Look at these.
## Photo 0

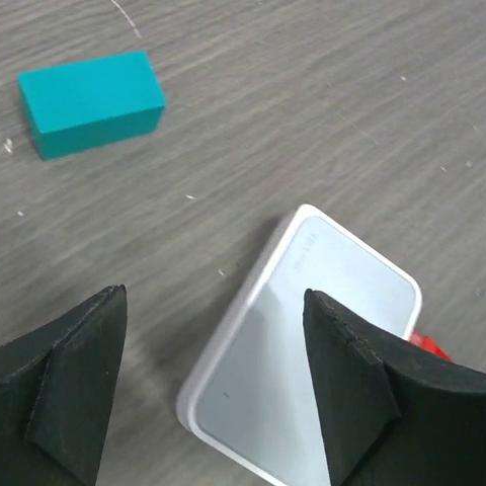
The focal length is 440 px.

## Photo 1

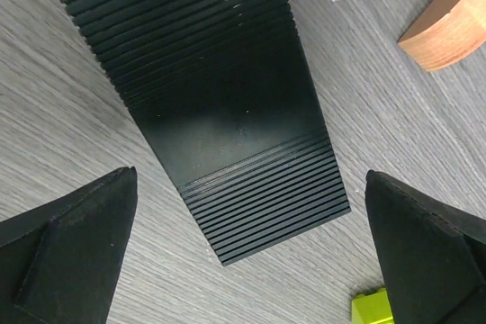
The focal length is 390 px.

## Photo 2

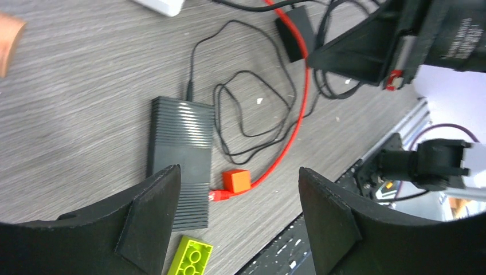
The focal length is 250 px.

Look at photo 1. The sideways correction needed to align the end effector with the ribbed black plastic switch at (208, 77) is 1.4 cm left.
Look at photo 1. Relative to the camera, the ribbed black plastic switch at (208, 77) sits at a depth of 13.3 cm.
